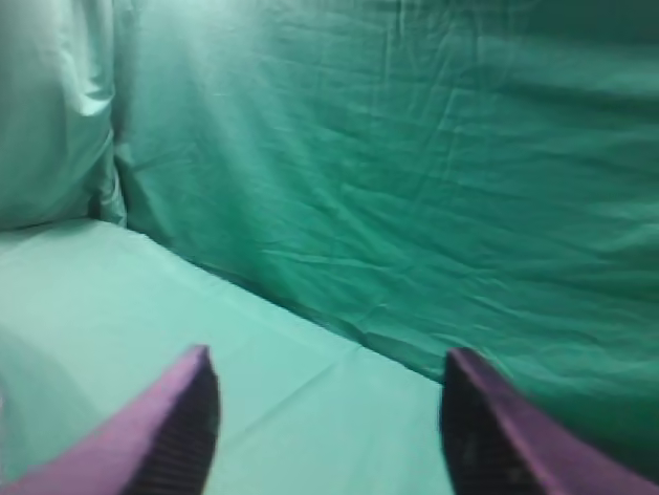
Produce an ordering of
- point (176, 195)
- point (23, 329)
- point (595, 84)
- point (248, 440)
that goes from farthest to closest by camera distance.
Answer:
point (176, 195), point (23, 329), point (248, 440), point (595, 84)

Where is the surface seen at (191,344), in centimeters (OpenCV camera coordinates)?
(-15.6, 10.9, 58.6)

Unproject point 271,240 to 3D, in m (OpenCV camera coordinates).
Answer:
(-0.077, -0.009, 0.689)

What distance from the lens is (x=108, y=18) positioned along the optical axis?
0.733 metres

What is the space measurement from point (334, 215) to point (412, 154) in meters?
0.131

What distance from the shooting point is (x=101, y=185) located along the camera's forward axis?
0.853m

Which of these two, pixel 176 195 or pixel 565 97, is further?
pixel 176 195

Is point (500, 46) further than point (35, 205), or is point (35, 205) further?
point (35, 205)

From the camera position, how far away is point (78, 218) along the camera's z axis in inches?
34.85

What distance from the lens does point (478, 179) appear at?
49.9 centimetres

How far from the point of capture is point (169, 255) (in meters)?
0.793

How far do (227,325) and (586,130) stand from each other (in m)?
0.437

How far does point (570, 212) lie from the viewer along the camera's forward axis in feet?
1.493

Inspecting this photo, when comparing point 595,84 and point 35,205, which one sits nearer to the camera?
point 595,84

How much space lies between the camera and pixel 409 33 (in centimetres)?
49.4

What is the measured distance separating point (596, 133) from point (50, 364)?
1.827 feet

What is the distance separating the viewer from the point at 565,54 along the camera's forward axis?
0.416 m

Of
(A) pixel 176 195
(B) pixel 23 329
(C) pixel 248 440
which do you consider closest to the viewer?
(C) pixel 248 440

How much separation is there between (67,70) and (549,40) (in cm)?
61.5

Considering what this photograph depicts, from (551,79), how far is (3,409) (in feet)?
1.828

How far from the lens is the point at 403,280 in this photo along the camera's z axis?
1.920ft

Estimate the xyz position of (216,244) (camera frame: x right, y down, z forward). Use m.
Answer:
(-0.167, -0.004, 0.759)

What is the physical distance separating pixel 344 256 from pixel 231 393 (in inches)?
8.16
